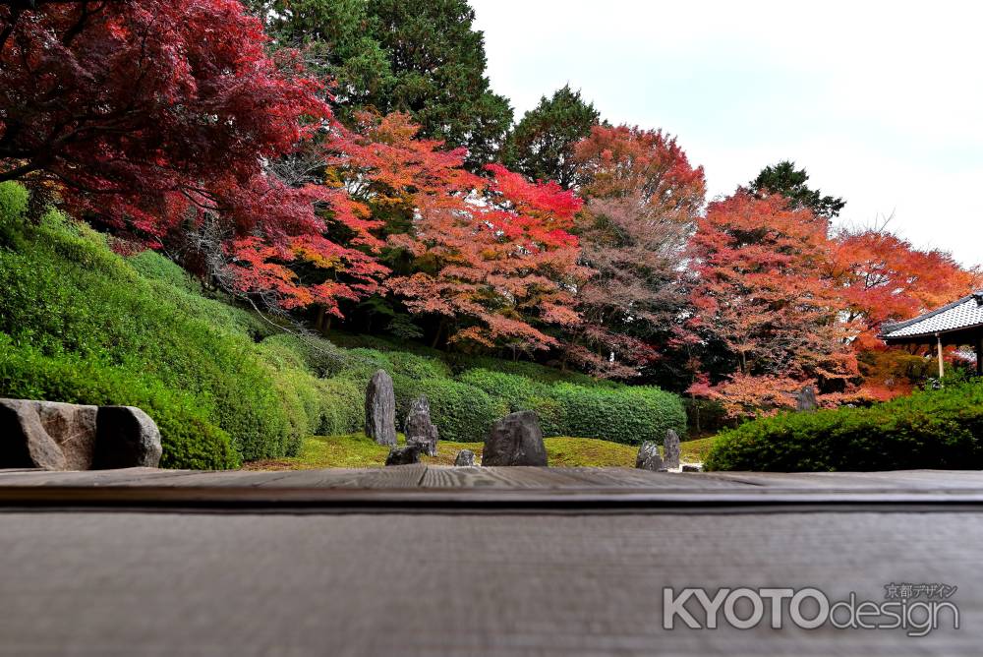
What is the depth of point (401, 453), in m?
5.945
